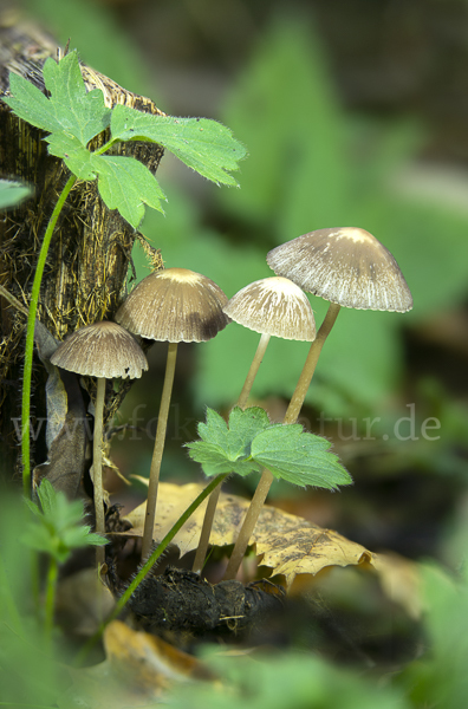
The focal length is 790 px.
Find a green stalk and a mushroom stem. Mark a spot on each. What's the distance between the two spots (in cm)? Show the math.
Green stalk: pixel (31, 336), depth ~ 17.5 cm
Mushroom stem: pixel (287, 418), depth ~ 19.8 cm
Gap in the image plane ~ 6.2 cm
Depth gap = 19.8 - 17.5 = 2.3 cm
Total distance = sqrt(gap in the image plane**2 + depth gap**2) = sqrt(6.2**2 + 2.3**2) = 6.6 cm
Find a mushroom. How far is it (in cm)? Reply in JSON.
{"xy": [343, 286], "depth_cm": 17.9}
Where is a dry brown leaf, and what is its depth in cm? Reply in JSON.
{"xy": [267, 537], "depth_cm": 23.6}
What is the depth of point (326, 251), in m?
0.184
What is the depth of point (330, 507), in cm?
29.4
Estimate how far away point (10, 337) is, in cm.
20.6
